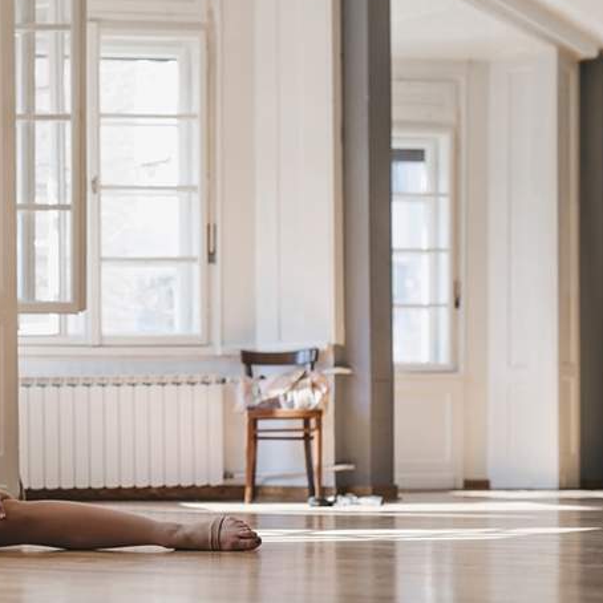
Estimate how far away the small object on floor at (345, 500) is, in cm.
725.4
